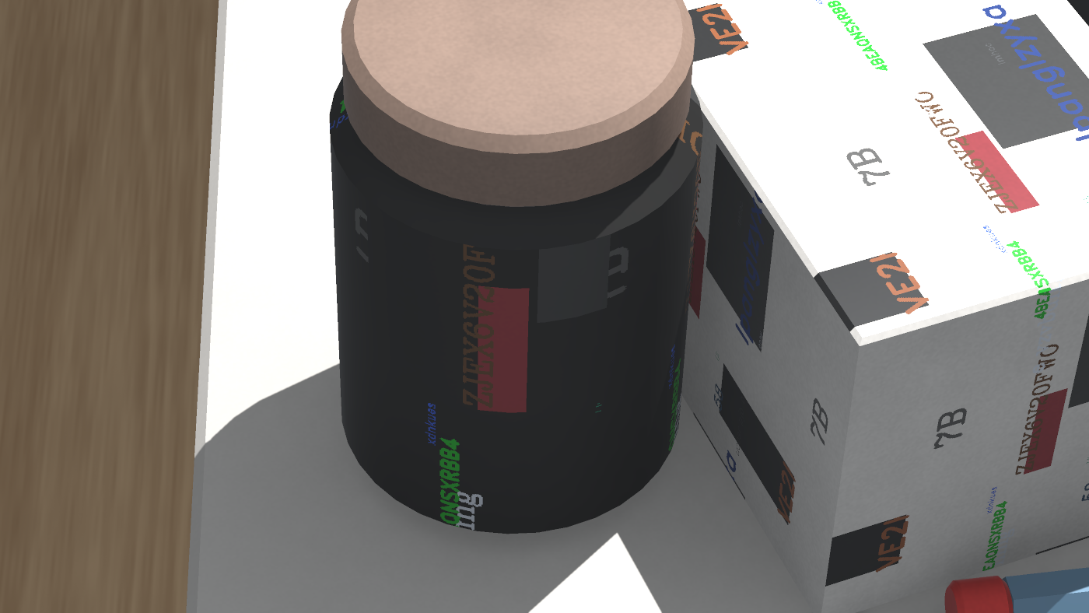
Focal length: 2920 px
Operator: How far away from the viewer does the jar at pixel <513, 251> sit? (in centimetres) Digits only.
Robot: 45.3
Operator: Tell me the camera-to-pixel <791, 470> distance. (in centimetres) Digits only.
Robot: 48.9
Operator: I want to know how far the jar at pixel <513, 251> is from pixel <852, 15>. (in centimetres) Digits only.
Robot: 8.6
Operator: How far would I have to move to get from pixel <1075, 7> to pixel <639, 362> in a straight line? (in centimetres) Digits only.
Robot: 14.5
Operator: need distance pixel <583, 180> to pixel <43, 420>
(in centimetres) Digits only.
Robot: 113.2
